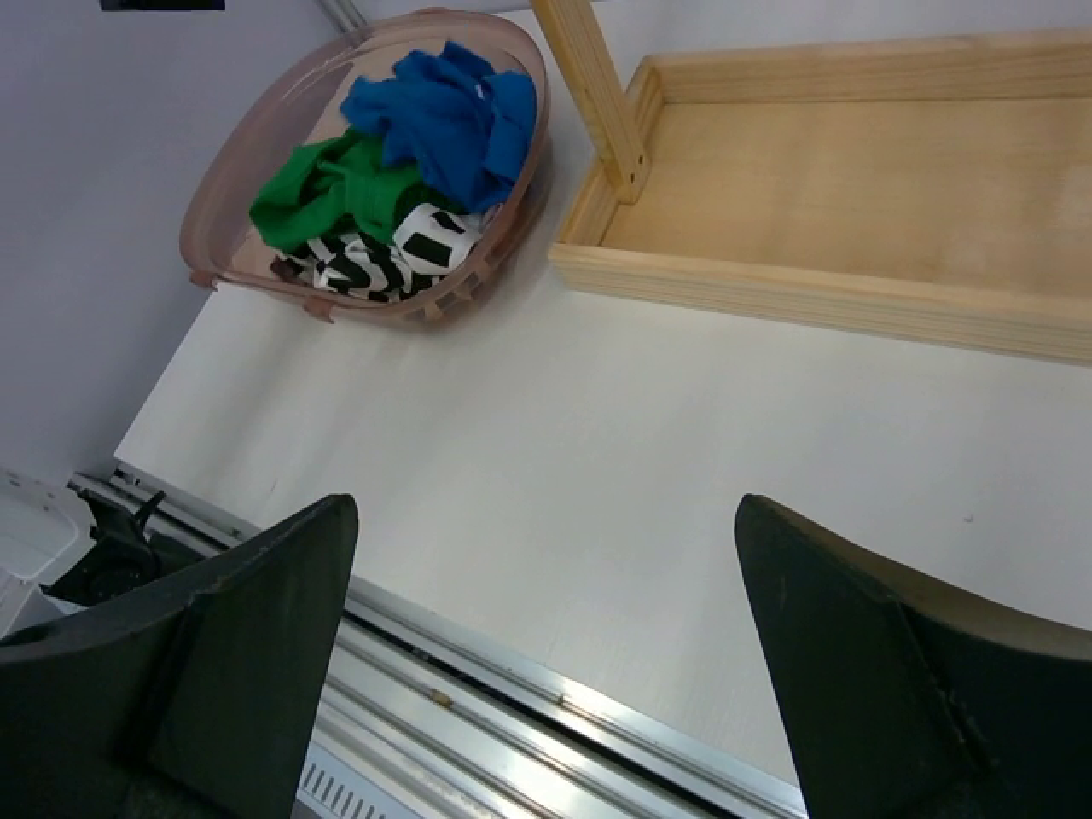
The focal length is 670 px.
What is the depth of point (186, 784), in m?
0.079
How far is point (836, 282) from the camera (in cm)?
45.7
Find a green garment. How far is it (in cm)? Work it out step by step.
Location: (335, 186)
Endpoints: (344, 136), (352, 229)
Size in pixels = √((352 − 344)² + (229 − 136)²) = 93 px
Physical size ≈ 8.8 cm
Depth = focal length × physical size / size in pixels = 670 × 8.8 / 93 = 63.4 cm
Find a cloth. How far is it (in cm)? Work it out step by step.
Location: (453, 115)
Endpoints: (382, 80), (524, 159)
Size in pixels = √((524 − 382)² + (159 − 80)²) = 162 px
Physical size ≈ 14.0 cm
Depth = focal length × physical size / size in pixels = 670 × 14.0 / 162 = 57.9 cm
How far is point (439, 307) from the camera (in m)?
0.598
